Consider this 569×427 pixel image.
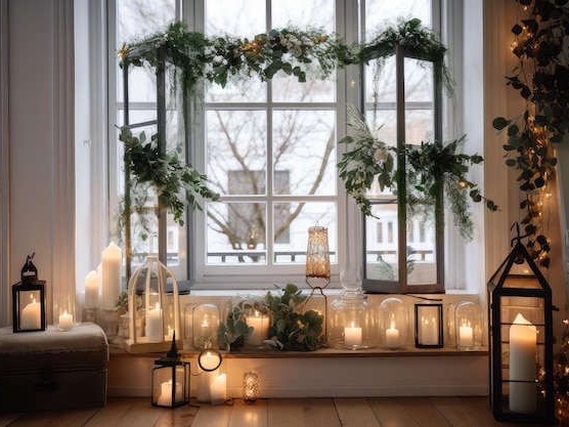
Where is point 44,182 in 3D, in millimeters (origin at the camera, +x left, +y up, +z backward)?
(1170, 150, -3172)

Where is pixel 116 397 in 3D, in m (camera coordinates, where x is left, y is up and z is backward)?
(0.82, -0.89, -3.16)

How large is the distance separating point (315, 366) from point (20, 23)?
2198mm

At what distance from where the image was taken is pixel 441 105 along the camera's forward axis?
3.36 m

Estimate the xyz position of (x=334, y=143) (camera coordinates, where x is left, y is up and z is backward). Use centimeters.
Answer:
(-28, 39, -368)

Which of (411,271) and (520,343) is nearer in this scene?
(520,343)

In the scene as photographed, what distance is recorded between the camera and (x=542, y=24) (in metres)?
3.19

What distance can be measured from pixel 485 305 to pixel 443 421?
72 cm

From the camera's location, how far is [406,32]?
3.30 m

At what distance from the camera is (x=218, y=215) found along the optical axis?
3667 millimetres

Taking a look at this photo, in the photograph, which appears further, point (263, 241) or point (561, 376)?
point (263, 241)

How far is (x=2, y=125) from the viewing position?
3153 millimetres

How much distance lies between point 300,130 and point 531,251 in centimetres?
138

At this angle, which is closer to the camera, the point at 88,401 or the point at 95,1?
the point at 88,401

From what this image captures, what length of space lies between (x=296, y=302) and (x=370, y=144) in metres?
0.87

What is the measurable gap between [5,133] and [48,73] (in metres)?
0.36

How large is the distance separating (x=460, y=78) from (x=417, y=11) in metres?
0.46

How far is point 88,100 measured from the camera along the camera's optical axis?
344 cm

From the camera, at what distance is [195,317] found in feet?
10.6

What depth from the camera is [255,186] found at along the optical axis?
12.0 ft

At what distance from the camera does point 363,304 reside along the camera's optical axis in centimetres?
324
